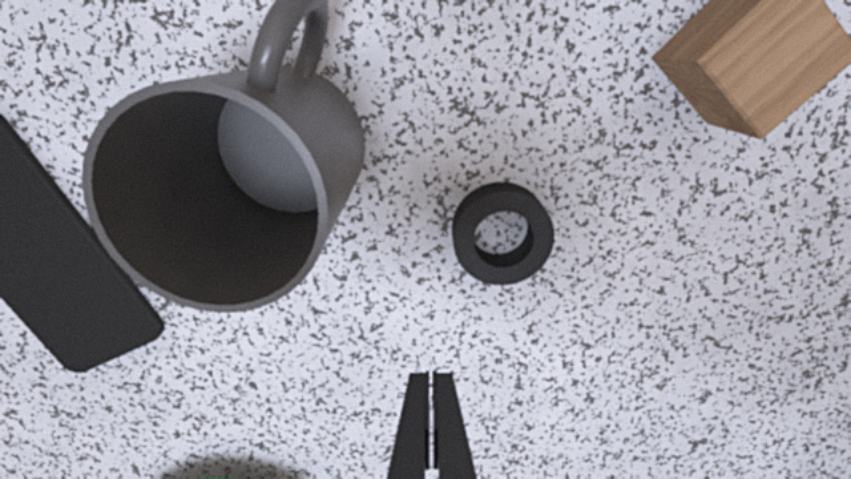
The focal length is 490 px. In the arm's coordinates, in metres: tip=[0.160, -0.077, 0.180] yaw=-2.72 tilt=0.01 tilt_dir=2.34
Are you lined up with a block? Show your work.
Block: pixel (754, 60)
Spot straight below the gripper: (428, 223)
Error right in the image ≈ 0.133 m
Error up in the image ≈ 0.087 m
Image right, in the arm's axes = (cos(yaw), sin(yaw)) = (cos(-2.72), sin(-2.72)) = (-0.912, -0.409)
Image up, in the arm's axes = (-sin(yaw), cos(yaw)) = (0.409, -0.912)
Move = error right × image right + error up × image up = 0.133 × (-0.912, -0.409) + 0.087 × (0.409, -0.912) = (-0.086, -0.134) m
Goal = tip + move = (0.160, -0.077) + (-0.086, -0.134) = (0.074, -0.211) m
Length of the move = √((-0.086)² + (-0.134)²) = 0.159 m
Lined up (within 0.02 m)? 0.159 ≥ 0.02, so no
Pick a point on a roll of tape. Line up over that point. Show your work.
Roll of tape: pixel (515, 258)
Spot straight below the gripper: (428, 223)
Error right in the image ≈ 0.048 m
Error up in the image ≈ -0.016 m
Image right, in the arm's axes = (cos(yaw), sin(yaw)) = (cos(-2.72), sin(-2.72)) = (-0.912, -0.409)
Image up, in the arm's axes = (-sin(yaw), cos(yaw)) = (0.409, -0.912)
Move = error right × image right + error up × image up = 0.048 × (-0.912, -0.409) + (-0.016) × (0.409, -0.912) = (-0.050, -0.005) m
Goal = tip + move = (0.160, -0.077) + (-0.050, -0.005) = (0.110, -0.082) m
Length of the move = √((-0.050)² + (-0.005)²) = 0.050 m
Lined up before moving (within 0.02 m)? 0.050 ≥ 0.02, so no
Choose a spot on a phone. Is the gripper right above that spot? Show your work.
Phone: pixel (63, 269)
Spot straight below the gripper: (428, 223)
Error right in the image ≈ -0.208 m
Error up in the image ≈ -0.023 m
Image right, in the arm's axes = (cos(yaw), sin(yaw)) = (cos(-2.72), sin(-2.72)) = (-0.912, -0.409)
Image up, in the arm's axes = (-sin(yaw), cos(yaw)) = (0.409, -0.912)
Move = error right × image right + error up × image up = -0.208 × (-0.912, -0.409) + (-0.023) × (0.409, -0.912) = (0.180, 0.106) m
Goal = tip + move = (0.160, -0.077) + (0.180, 0.106) = (0.340, 0.029) m
Length of the move = √(0.180² + 0.106²) = 0.209 m
Lined up (within 0.02 m)? 0.209 ≥ 0.02, so no
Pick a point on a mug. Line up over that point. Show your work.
Mug: pixel (228, 172)
Spot straight below the gripper: (428, 223)
Error right in the image ≈ -0.107 m
Error up in the image ≈ 0.031 m
Image right, in the arm's axes = (cos(yaw), sin(yaw)) = (cos(-2.72), sin(-2.72)) = (-0.912, -0.409)
Image up, in the arm's axes = (-sin(yaw), cos(yaw)) = (0.409, -0.912)
Move = error right × image right + error up × image up = -0.107 × (-0.912, -0.409) + 0.031 × (0.409, -0.912) = (0.110, 0.015) m
Goal = tip + move = (0.160, -0.077) + (0.110, 0.015) = (0.270, -0.062) m
Length of the move = √(0.110² + 0.015²) = 0.111 m
Lined up before moving (within 0.02 m)? 0.111 ≥ 0.02, so no
